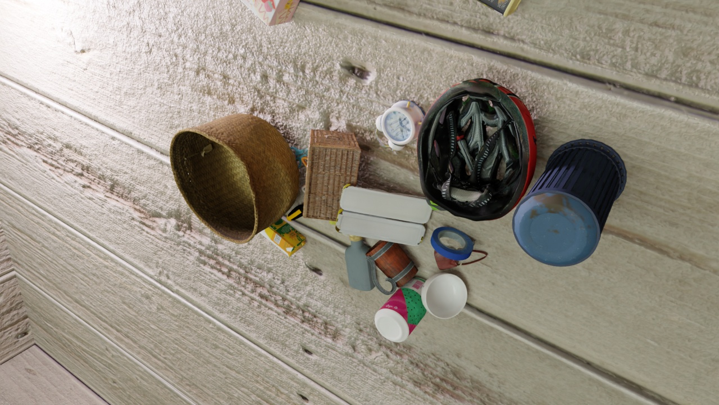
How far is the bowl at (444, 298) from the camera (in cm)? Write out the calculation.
Edges: (420, 295), (467, 295)
Real span ≈ 10.9 cm
Span in pixels = 467 - 420 = 47 px
Focal length ≈ 520 px
Depth = focal length · real span / span in pixels = 520 · 10.9 / 47 = 120.6 cm
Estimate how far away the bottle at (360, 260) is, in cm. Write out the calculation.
Edges: (355, 236), (362, 290)
Real span ≈ 14.0 cm
Span in pixels = √((362 - 355)² + (290 - 236)²) = 54 px
Depth = focal length · real span / span in pixels = 520 · 14.0 / 54 = 134.8 cm
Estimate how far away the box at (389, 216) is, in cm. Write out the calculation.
Edges: (339, 201), (430, 217)
Real span ≈ 20.9 cm
Span in pixels = √((430 - 339)² + (217 - 201)²) = 92 px
Depth = focal length · real span / span in pixels = 520 · 20.9 / 92 = 118.1 cm
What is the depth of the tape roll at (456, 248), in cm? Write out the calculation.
Edges: (431, 235), (472, 252)
Real span ≈ 9.6 cm
Span in pixels = √((472 - 431)² + (252 - 235)²) = 44 px
Depth = focal length · real span / span in pixels = 520 · 9.6 / 44 = 113.5 cm
